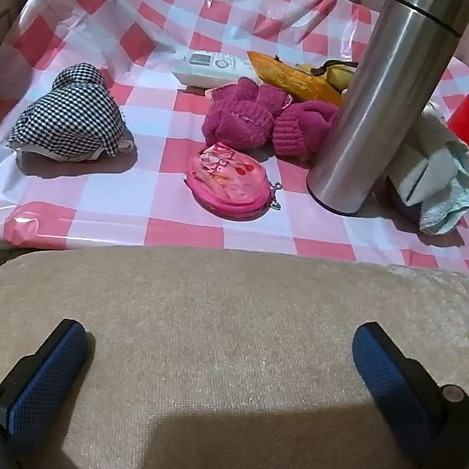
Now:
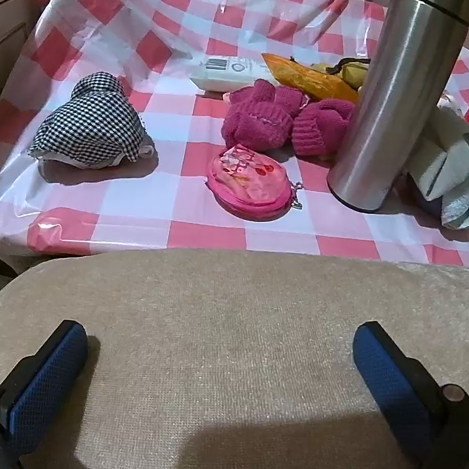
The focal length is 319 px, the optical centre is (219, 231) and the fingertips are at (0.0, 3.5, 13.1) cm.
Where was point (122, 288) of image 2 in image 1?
[110, 288]
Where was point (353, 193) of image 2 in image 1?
[332, 195]
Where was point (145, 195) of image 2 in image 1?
[123, 191]
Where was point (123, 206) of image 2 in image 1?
[100, 202]
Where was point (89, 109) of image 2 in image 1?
[70, 101]
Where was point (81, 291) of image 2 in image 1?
[68, 290]
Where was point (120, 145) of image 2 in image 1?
[99, 138]
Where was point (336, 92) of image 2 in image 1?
[319, 93]
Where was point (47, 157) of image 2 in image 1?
[26, 149]
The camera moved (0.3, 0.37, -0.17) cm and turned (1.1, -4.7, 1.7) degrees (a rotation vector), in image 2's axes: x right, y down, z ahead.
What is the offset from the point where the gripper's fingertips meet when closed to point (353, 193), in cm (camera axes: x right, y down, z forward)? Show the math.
In image 1: (332, 195)
Lens distortion: too large to triangulate
Depth ≈ 26.0 cm
Right of the camera ≈ 11.7 cm
Down from the camera ≈ -3.4 cm
Offset = (right, down, depth) - fingertips = (11.7, -3.4, 26.0) - (0.0, 3.5, 13.1) = (11.7, -6.9, 12.9) cm
Between the fingers? no
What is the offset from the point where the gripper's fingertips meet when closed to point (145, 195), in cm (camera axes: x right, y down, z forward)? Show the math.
In image 1: (123, 191)
Lens distortion: small
With the camera's turn undone = (123, 191) rotated by (-1.1, 4.7, -1.7) degrees = (150, 200)
Disparity in x = 150 - 145 = 5 px, too small to triangulate
Depth ≈ 25.2 cm
Right of the camera ≈ -6.0 cm
Down from the camera ≈ -2.9 cm
Offset = (right, down, depth) - fingertips = (-6.0, -2.9, 25.2) - (0.0, 3.5, 13.1) = (-6.0, -6.4, 12.1) cm
Between the fingers? no
